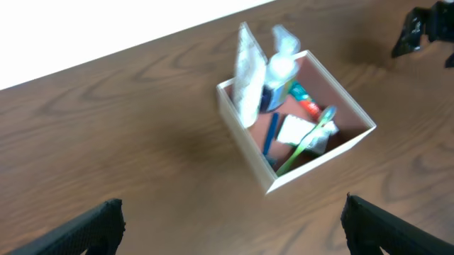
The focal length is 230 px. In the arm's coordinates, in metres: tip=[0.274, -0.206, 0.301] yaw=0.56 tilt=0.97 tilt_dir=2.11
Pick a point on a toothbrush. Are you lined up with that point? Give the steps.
Toothbrush: at (328, 113)
Spot straight below the gripper: (220, 243)
Error right in the image: about 0.194 m
Error up in the image: about 0.214 m
Image right, in the arm's axes = (cos(yaw), sin(yaw)) = (cos(0.56), sin(0.56)) = (0.847, 0.531)
Image up, in the arm's axes = (-sin(yaw), cos(yaw)) = (-0.531, 0.847)
Move = error right * image right + error up * image up = 0.194 * (0.847, 0.531) + 0.214 * (-0.531, 0.847) = (0.051, 0.284) m
New position = tip + move = (0.274, -0.206) + (0.051, 0.284) = (0.325, 0.078) m
Distance to move = sqrt(0.051^2 + 0.284^2) = 0.289 m
Lined up (within 0.02 m)? 0.289 >= 0.02, so no
